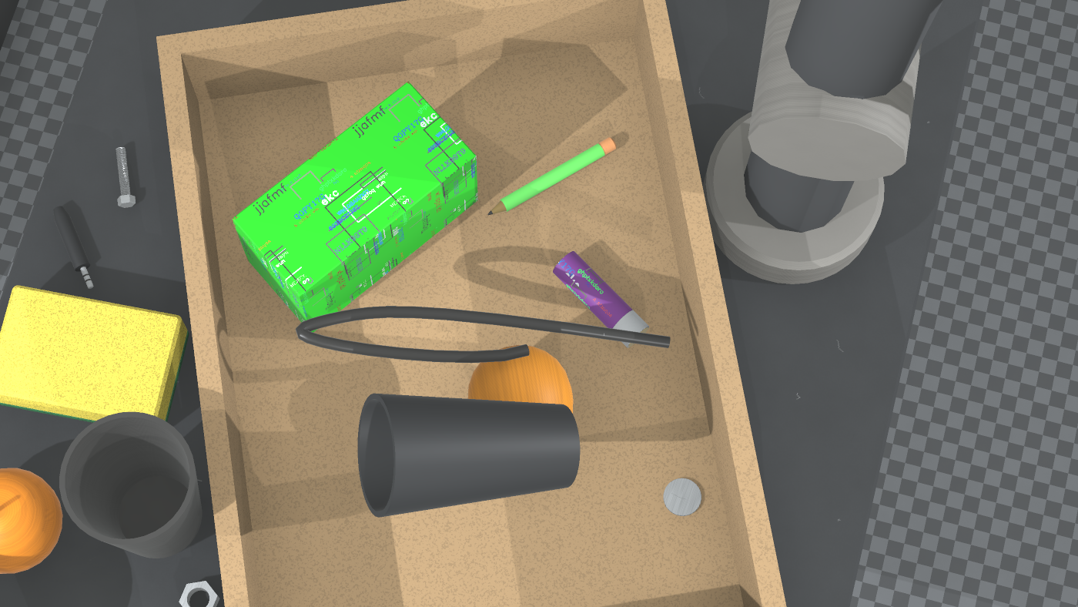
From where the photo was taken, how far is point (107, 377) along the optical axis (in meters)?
1.20

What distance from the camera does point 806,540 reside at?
120.7cm

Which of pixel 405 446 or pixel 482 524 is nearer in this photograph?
pixel 405 446

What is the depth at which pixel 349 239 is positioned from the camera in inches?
46.19

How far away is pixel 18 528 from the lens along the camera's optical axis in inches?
45.26

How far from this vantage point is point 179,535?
1148mm

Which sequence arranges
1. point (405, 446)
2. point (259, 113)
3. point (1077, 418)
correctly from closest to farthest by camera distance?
1. point (405, 446)
2. point (259, 113)
3. point (1077, 418)

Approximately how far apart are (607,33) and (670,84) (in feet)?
0.30

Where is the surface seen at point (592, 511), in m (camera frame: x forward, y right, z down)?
(1.207, 0.031, 0.121)

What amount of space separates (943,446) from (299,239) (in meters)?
0.89

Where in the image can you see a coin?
[682,497]

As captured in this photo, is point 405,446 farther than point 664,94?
No

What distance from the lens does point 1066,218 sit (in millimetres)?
1955

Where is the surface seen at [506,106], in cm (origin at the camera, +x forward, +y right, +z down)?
(128.2, -2.0, -12.2)

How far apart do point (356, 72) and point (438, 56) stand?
0.05 m

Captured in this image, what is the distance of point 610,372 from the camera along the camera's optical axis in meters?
1.23

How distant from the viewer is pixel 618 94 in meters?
1.28

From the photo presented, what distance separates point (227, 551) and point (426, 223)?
0.23 metres

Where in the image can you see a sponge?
(88,356)
